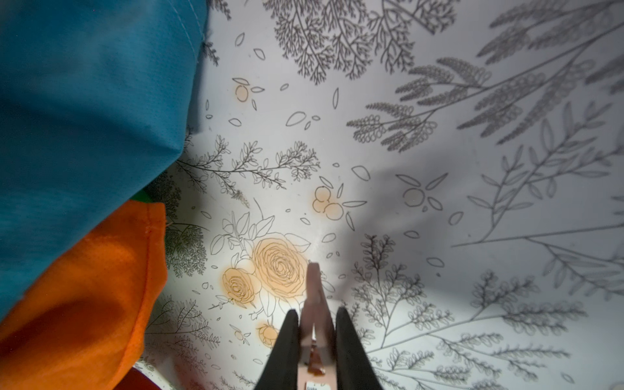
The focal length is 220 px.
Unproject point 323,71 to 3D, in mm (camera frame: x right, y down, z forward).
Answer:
(4, -50, 93)

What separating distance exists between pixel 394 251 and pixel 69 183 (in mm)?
128

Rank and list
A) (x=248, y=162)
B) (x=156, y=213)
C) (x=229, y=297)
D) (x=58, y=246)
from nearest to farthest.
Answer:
(x=58, y=246) → (x=156, y=213) → (x=248, y=162) → (x=229, y=297)

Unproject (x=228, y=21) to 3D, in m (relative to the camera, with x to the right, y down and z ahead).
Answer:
(-0.041, -0.077, 0.103)

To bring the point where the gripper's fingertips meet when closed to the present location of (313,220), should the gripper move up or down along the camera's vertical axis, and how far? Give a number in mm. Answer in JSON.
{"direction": "up", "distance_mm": 39}

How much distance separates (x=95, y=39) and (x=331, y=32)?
87 mm

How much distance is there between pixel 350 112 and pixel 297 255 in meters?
0.077

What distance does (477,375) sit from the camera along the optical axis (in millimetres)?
104

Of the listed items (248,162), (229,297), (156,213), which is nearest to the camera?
(156,213)

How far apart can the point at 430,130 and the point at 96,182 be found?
0.126 metres

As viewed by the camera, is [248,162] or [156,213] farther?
[248,162]

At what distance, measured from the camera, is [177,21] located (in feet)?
0.312

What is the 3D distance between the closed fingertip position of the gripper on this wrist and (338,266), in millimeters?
29

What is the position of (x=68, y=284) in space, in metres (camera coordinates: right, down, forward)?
(-0.090, 0.030, 0.080)

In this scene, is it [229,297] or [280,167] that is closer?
[280,167]

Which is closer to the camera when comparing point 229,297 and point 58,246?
point 58,246

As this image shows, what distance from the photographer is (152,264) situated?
9.2cm

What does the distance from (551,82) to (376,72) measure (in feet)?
0.178

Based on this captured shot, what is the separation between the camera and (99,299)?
0.083 m

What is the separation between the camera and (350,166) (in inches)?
3.92

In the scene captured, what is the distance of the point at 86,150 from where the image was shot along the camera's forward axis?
0.080m

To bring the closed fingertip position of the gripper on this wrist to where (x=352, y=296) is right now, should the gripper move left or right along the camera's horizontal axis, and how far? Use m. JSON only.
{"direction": "right", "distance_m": 0.020}

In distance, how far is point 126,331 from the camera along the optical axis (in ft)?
0.286

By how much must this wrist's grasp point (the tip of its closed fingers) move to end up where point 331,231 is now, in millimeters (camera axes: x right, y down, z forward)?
(8, -34, 17)

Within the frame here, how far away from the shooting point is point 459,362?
105mm

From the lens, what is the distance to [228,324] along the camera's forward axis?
0.552ft

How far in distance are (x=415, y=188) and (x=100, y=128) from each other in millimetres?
127
